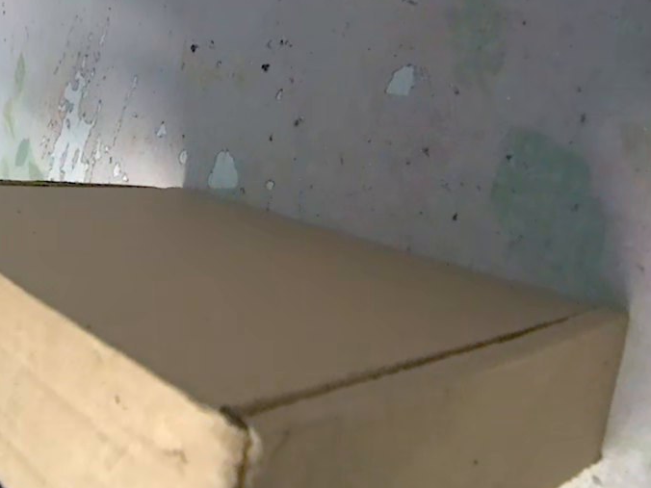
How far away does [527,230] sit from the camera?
20.9cm

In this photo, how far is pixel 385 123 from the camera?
0.786 feet

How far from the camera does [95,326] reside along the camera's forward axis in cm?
10.9

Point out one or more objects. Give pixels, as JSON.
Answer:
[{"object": "paper box", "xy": [191, 343]}]

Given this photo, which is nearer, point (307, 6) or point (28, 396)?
point (28, 396)

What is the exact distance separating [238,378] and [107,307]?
0.037m

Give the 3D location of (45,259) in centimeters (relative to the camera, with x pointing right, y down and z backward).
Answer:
(-6.6, 0.4, -14.6)

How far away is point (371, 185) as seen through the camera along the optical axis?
245 mm

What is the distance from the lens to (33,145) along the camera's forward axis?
0.429m

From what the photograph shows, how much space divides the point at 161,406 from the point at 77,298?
0.040 metres

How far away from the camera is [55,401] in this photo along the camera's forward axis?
0.114 m

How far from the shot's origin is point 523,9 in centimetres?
20.6

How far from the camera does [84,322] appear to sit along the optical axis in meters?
0.111

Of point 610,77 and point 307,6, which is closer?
point 610,77

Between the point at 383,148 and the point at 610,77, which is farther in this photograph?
the point at 383,148

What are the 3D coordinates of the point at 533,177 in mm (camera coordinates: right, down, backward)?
(61, -19, -206)

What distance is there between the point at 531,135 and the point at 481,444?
0.339ft

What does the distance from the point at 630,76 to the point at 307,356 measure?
12.9 centimetres
